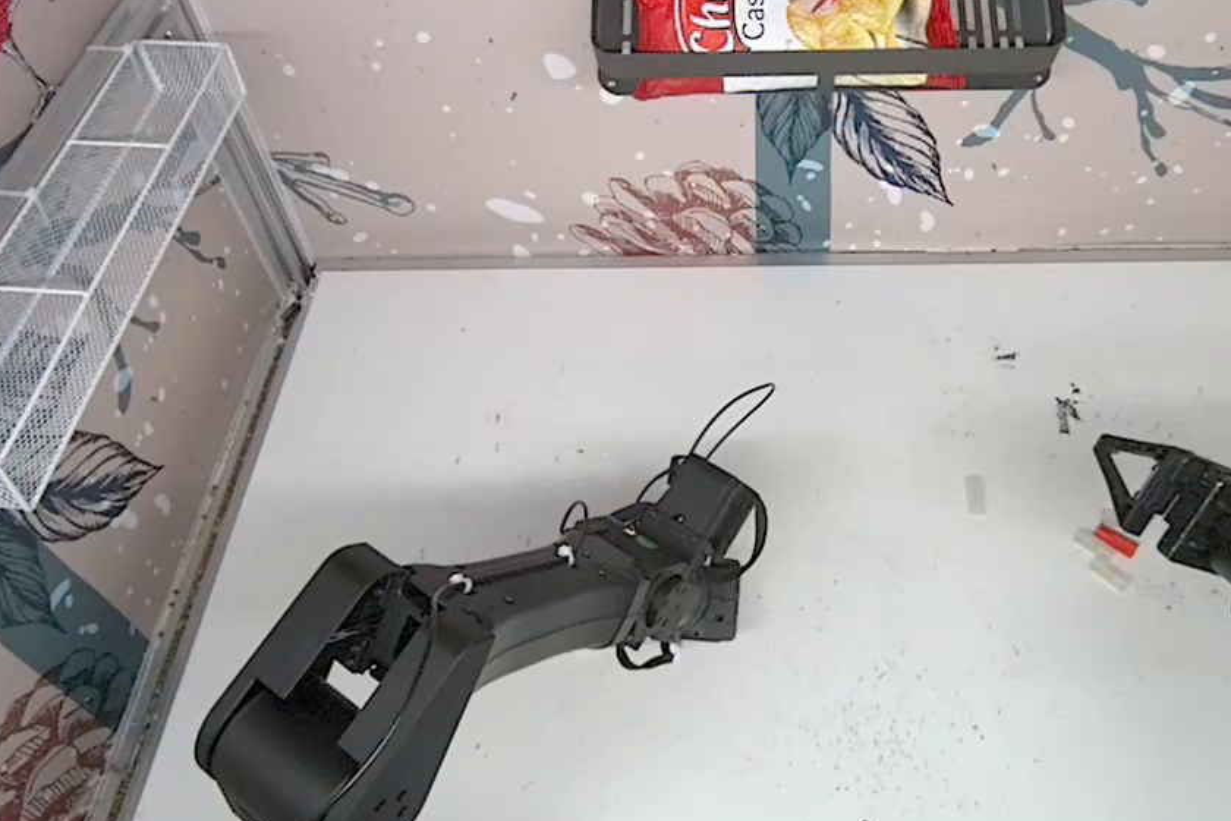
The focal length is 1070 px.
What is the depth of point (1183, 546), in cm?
68.8
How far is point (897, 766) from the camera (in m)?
0.867
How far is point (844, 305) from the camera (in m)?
1.198
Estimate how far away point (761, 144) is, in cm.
117.2
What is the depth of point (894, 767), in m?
0.866
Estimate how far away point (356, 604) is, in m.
0.502
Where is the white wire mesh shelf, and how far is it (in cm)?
(44, 314), 77.0 cm
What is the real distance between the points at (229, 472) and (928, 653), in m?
0.740
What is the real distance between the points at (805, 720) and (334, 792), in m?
0.493
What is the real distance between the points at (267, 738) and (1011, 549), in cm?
69.2
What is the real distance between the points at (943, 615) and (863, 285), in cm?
42.8
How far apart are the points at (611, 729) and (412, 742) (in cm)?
46.0
